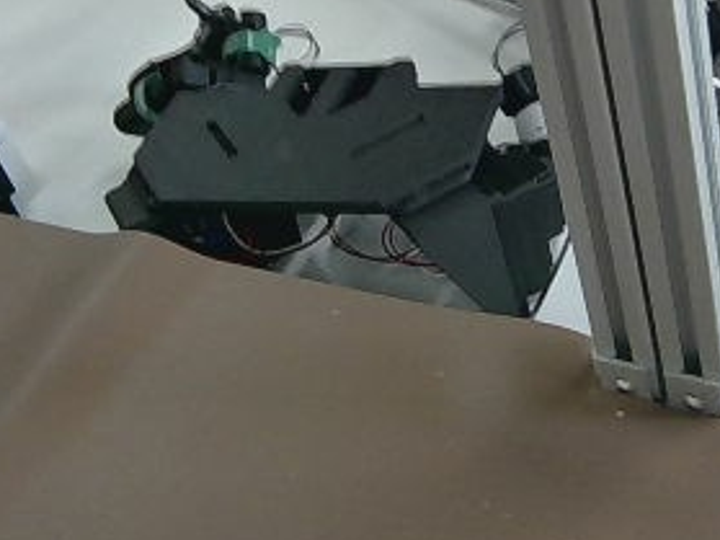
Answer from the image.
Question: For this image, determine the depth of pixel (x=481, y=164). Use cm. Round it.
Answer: About 72 cm

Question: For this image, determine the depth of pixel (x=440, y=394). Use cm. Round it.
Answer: About 61 cm

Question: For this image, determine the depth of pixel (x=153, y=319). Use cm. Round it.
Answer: About 71 cm

